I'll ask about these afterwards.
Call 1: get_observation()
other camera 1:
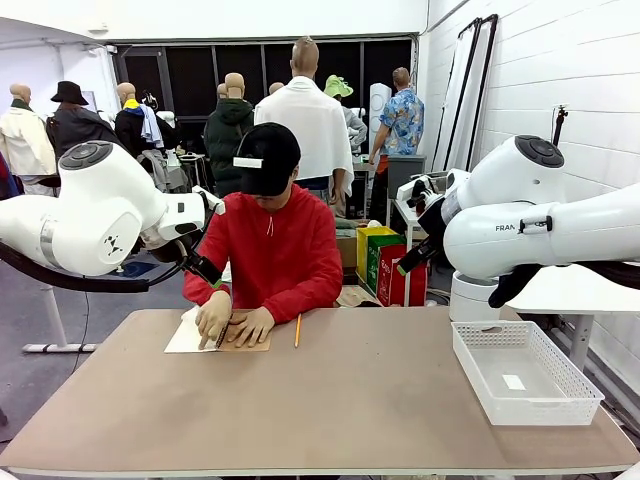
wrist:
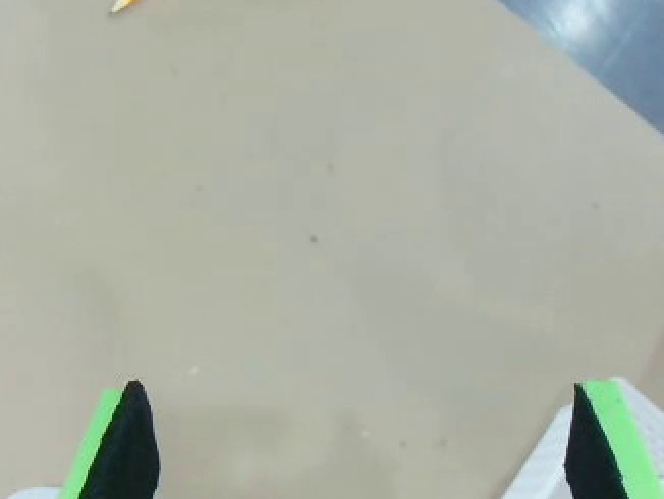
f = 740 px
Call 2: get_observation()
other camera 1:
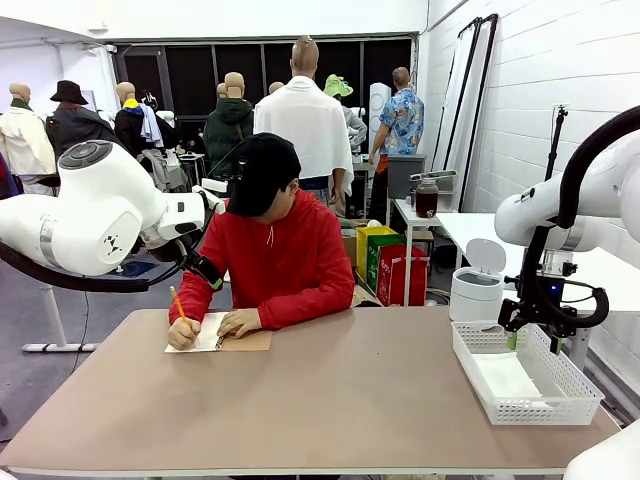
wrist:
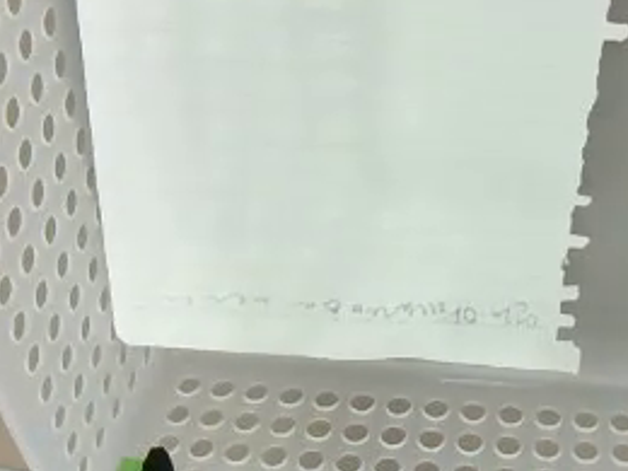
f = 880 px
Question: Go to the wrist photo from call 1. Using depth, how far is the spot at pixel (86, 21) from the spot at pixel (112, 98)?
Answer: 7 cm

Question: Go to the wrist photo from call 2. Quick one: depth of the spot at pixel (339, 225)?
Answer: 25 cm

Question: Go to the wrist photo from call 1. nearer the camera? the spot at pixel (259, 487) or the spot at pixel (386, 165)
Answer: The spot at pixel (259, 487)

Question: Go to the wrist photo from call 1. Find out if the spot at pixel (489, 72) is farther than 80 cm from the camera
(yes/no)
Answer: No

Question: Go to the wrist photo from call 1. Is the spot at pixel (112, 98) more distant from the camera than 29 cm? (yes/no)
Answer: Yes

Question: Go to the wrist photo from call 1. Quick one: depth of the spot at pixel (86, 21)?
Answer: 49 cm

